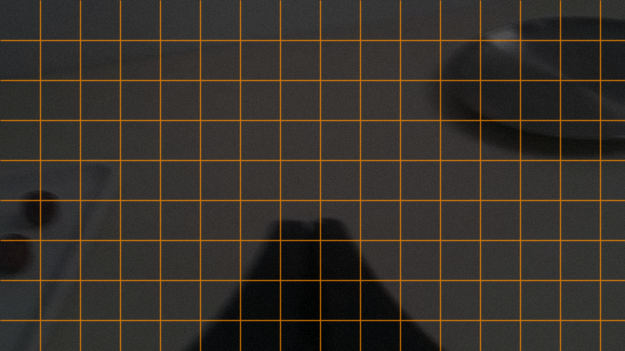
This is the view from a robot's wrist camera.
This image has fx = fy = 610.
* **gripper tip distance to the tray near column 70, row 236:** 0.361 m.
